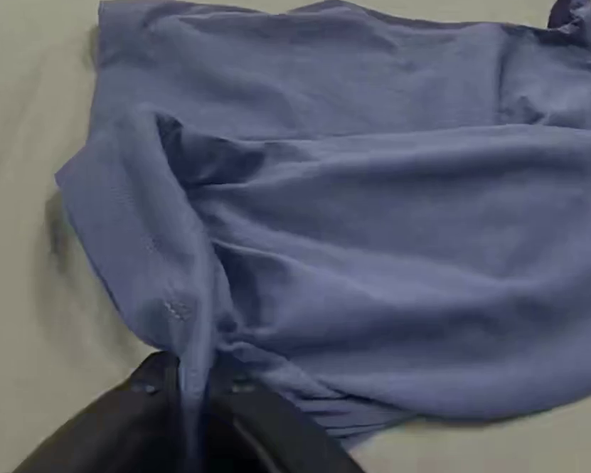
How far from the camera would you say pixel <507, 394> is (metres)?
About 0.136 m.
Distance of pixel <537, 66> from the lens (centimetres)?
Its depth is about 28.5 cm.
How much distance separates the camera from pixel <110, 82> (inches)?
It's 7.2 in away.
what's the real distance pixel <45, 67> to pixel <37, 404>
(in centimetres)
approx 18.8 cm
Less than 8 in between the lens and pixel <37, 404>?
Yep.
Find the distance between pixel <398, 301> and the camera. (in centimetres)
That's 14.1 cm.
